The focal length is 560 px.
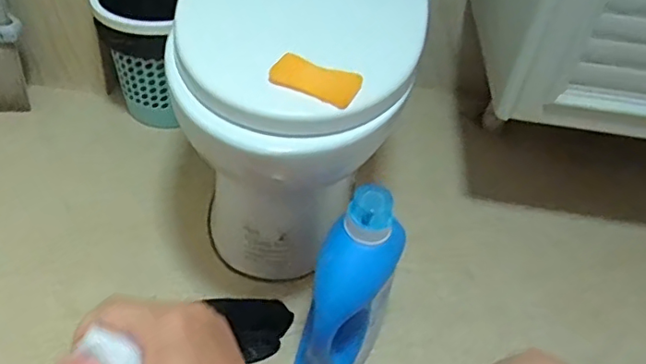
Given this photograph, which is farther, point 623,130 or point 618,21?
point 623,130

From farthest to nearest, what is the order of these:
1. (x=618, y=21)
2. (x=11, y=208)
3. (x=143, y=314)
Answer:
(x=11, y=208), (x=618, y=21), (x=143, y=314)

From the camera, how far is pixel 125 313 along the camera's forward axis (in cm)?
32.0

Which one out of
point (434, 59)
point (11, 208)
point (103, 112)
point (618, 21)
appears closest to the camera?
point (618, 21)

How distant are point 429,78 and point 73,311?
917 millimetres

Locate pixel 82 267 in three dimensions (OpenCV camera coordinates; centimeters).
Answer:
(-39.6, 13.9, 91.3)

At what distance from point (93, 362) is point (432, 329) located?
0.695 m

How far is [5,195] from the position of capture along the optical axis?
3.234 ft

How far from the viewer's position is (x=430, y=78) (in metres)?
1.344

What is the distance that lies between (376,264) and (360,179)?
0.454m

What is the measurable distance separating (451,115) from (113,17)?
0.764 meters

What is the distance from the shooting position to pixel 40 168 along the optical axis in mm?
1022

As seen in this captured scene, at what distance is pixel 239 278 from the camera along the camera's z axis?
0.926m

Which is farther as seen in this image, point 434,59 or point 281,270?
point 434,59

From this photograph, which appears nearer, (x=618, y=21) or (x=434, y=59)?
(x=618, y=21)

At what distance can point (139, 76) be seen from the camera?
1.052m

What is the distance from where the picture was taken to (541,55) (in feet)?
2.723

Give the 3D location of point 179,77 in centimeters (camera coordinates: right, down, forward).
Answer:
(-17.5, -12.8, 66.3)

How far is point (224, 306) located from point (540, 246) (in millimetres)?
602

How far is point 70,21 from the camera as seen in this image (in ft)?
3.597

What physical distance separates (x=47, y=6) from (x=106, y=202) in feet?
1.475

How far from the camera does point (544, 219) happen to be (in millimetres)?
1113

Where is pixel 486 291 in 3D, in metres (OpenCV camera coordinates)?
(0.273, 0.181, 0.987)
